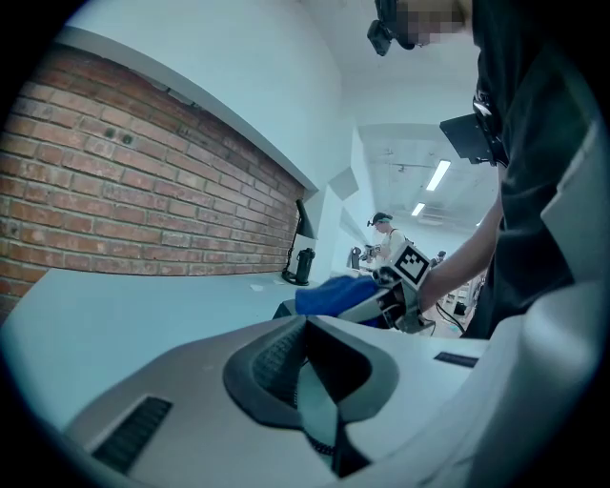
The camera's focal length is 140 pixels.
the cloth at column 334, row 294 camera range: 22 centimetres.
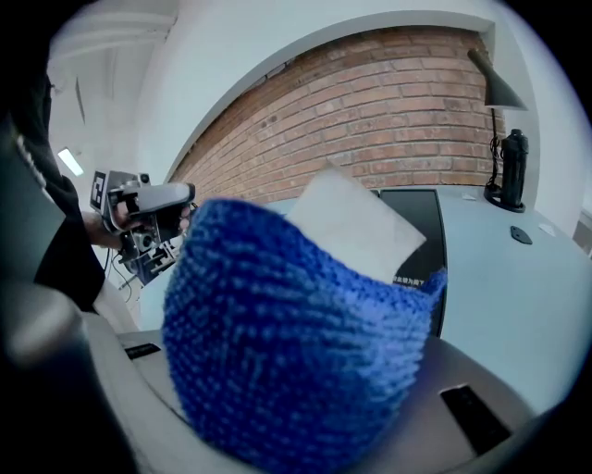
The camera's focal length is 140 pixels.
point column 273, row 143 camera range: 68 centimetres.
